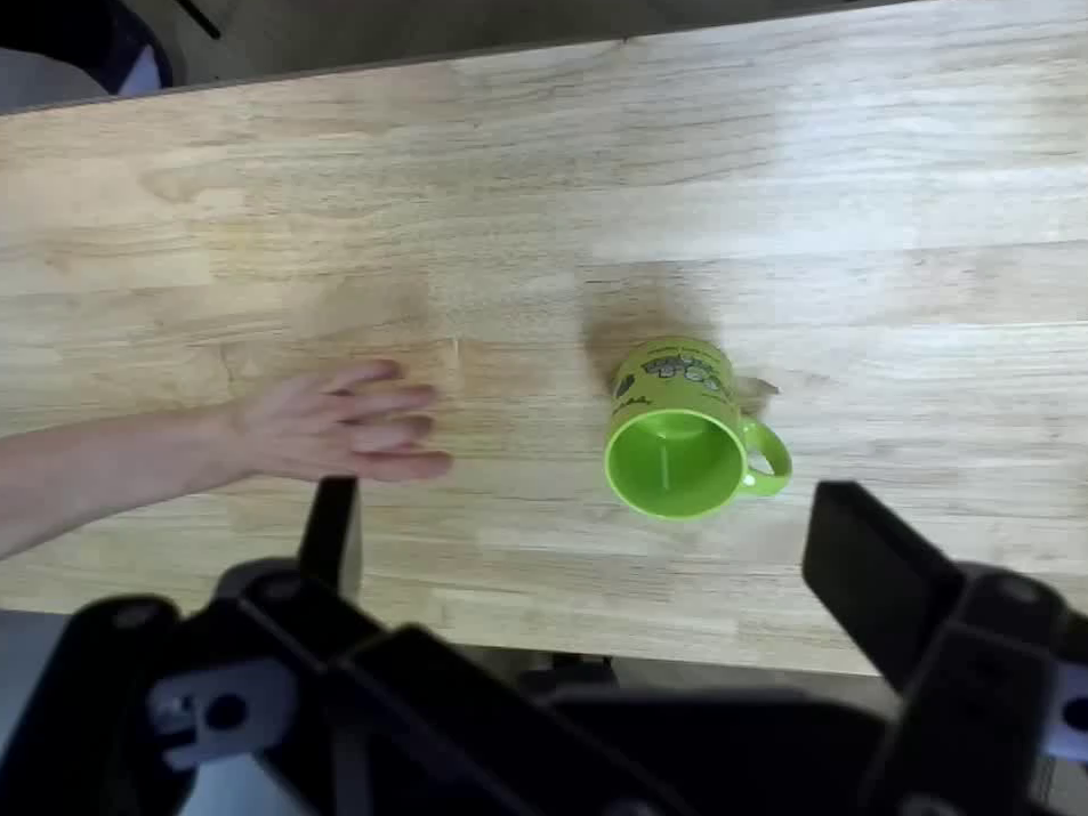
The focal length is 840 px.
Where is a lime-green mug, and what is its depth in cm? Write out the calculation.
Pixel: (684, 437)
Edges: (660, 339), (711, 511)
Span in the image = √((711 - 660)² + (511 - 339)²) = 179 px
Real span ≈ 11.9 cm
Depth = focal length × real span / span in the image = 840 × 11.9 / 179 = 55.8 cm
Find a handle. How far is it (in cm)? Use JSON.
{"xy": [760, 483], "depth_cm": 53.2}
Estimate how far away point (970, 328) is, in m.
0.525
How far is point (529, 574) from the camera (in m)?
0.726
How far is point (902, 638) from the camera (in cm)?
13.0
